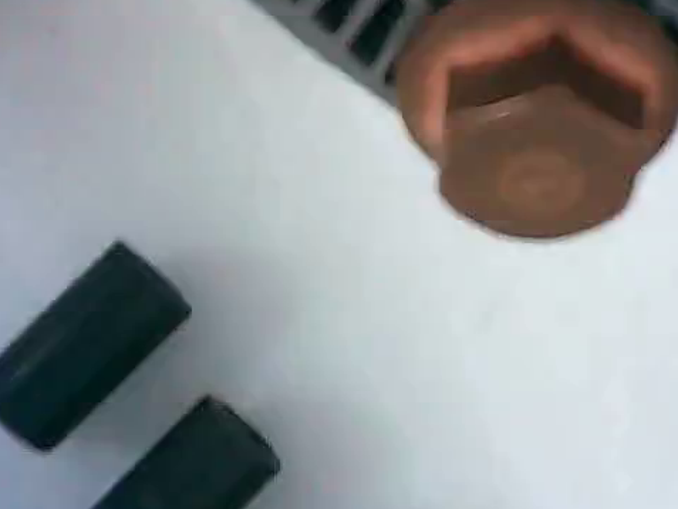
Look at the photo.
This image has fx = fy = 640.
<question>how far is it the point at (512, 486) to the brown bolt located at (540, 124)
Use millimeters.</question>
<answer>Estimated: 235 millimeters.</answer>
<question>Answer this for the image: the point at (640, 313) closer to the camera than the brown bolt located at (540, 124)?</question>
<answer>nope</answer>
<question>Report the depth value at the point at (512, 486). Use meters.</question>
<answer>Close to 0.266 meters.</answer>
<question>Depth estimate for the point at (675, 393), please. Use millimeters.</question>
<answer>The depth is 254 millimeters.</answer>
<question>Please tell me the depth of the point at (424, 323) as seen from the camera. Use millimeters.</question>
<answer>Estimated at 264 millimeters.</answer>
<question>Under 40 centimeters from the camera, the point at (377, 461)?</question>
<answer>yep</answer>
